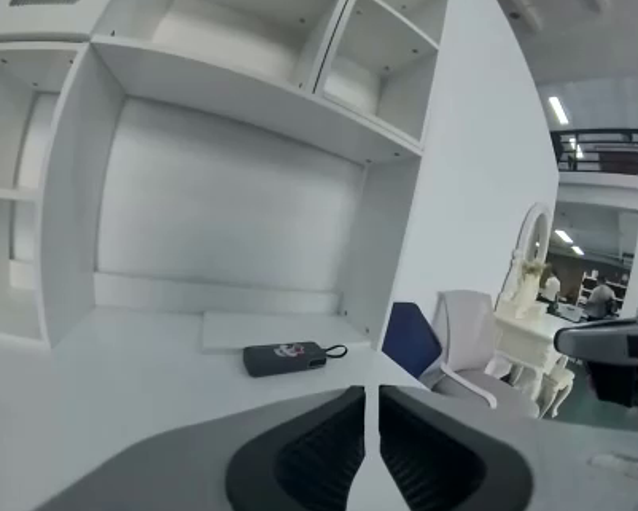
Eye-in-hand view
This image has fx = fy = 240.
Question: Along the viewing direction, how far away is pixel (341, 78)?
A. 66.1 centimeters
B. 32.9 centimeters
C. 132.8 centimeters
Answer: A

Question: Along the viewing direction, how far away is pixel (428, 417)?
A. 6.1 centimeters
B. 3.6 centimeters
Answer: A

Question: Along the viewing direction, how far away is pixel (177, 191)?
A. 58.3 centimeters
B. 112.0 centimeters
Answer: A

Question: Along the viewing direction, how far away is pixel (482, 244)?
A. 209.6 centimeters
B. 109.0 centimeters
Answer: B

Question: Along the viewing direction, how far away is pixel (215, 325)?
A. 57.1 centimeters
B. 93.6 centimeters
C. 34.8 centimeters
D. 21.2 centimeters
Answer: A

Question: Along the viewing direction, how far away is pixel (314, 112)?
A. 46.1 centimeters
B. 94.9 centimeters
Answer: A

